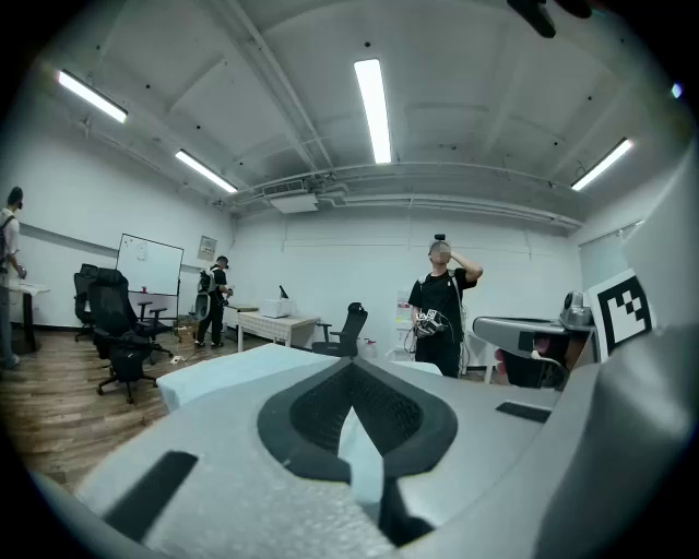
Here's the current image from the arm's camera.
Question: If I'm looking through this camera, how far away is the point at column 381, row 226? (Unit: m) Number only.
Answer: 2.96

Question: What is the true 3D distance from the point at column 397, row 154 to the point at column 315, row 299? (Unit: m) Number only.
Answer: 2.71

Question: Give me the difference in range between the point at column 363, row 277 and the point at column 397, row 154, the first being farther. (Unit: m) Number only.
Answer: 1.00

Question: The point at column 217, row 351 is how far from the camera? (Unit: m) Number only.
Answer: 2.28

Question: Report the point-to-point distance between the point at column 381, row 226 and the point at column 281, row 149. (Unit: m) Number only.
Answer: 2.14

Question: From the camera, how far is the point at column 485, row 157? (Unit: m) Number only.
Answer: 2.05

